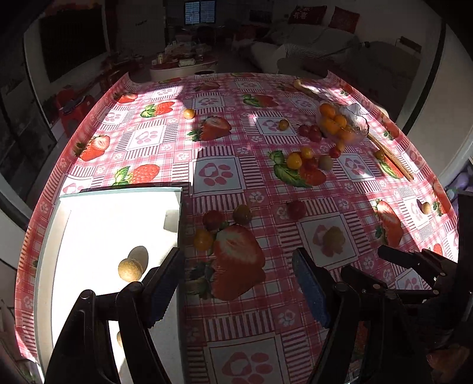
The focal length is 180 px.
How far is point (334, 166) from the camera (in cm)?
28.1
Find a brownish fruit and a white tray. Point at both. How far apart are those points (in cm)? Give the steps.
Brownish fruit: at (242, 214), depth: about 20.3 cm
White tray: at (94, 228), depth: about 18.8 cm
Gap in the image plane: about 19.9 cm
Depth gap = 20.3 - 18.8 = 1.5 cm
Total distance = sqrt(gap in the image plane^2 + depth gap^2) = sqrt(19.9^2 + 1.5^2) = 20.0 cm
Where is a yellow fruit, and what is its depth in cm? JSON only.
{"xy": [294, 162], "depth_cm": 25.5}
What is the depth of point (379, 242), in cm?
20.0
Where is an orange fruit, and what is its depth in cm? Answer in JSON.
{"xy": [327, 110], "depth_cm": 31.4}
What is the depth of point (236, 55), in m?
2.58
